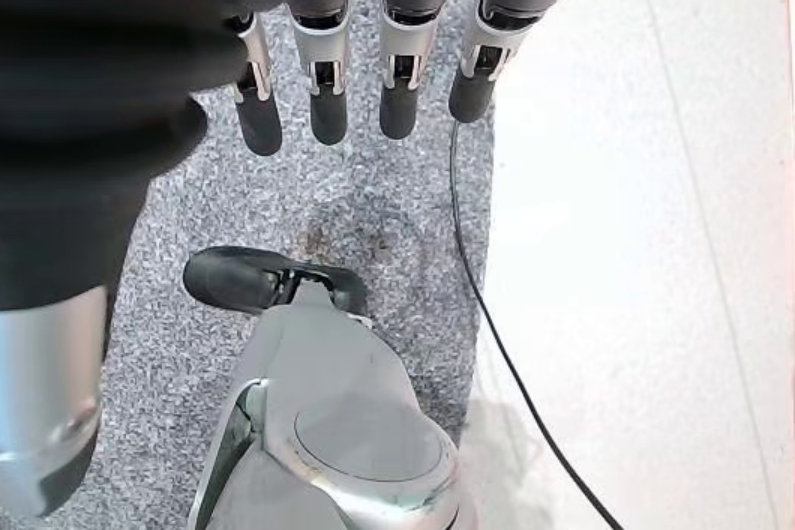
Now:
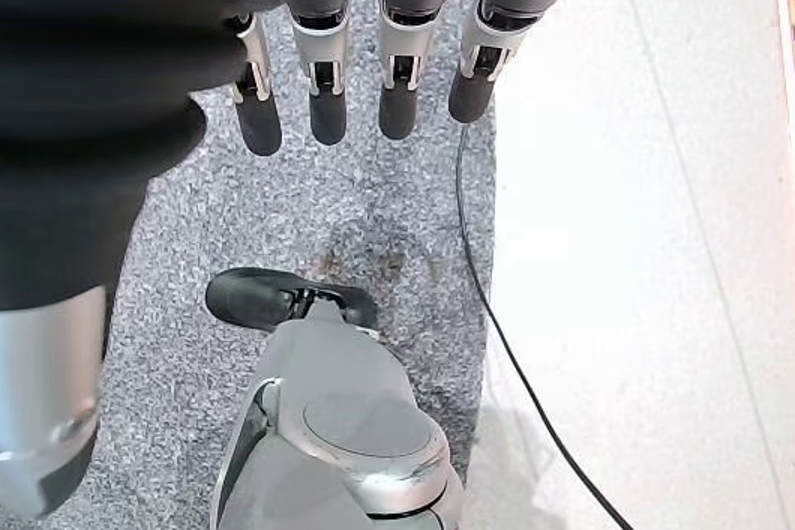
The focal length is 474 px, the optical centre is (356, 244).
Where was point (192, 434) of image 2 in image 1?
[170, 421]
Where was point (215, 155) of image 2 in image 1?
hidden
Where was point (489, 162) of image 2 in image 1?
[487, 138]
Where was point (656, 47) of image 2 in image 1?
[663, 19]
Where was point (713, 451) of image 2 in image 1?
[702, 436]
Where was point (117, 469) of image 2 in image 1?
hidden
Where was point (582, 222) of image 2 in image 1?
[581, 203]
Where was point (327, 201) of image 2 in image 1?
[315, 177]
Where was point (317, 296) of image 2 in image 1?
[303, 277]
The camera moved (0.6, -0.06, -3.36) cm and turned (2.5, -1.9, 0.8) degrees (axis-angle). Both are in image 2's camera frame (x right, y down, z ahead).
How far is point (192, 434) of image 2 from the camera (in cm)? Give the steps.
In image 1: (170, 421)
Lens distortion: small
Without the rotation = (170, 421) rotated by (-2.5, 1.9, -0.8) degrees = (187, 445)
Disparity in y = 445 - 434 = 11 px
Pixels from centre = 445 - 244 = 201 px
Depth = (focal length * move down - pixels from centre * move ahead) / disparity = (474 * (-0.06) - 201 * (-3.36)) / 11 = (-28.44 - (-675.36)) / 11 = 646.92 / 11 = 58.8 cm
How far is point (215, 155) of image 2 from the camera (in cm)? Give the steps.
In image 1: hidden, so can't triangulate
Depth ≈ 58.8 cm
